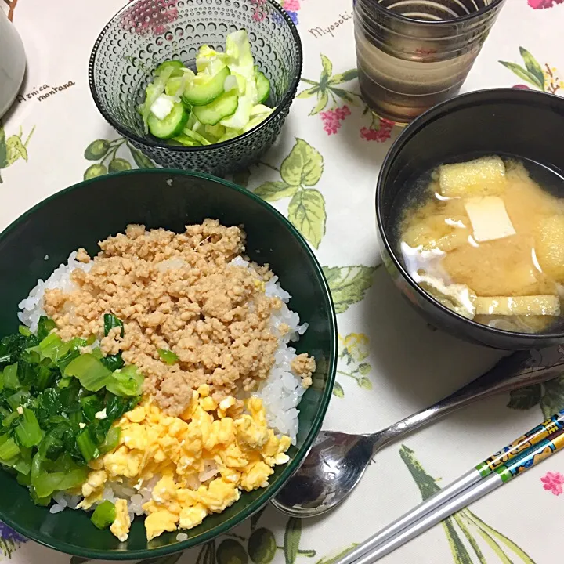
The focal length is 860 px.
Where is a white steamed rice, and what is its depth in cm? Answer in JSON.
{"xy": [269, 390], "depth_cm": 37.9}
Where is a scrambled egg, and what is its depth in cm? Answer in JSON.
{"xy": [187, 461], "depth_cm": 35.3}
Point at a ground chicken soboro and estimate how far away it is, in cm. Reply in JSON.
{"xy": [178, 311], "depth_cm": 38.3}
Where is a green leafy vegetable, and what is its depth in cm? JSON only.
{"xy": [89, 372], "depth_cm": 36.2}
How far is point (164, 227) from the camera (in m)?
0.415
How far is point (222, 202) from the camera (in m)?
0.397
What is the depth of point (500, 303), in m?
0.387
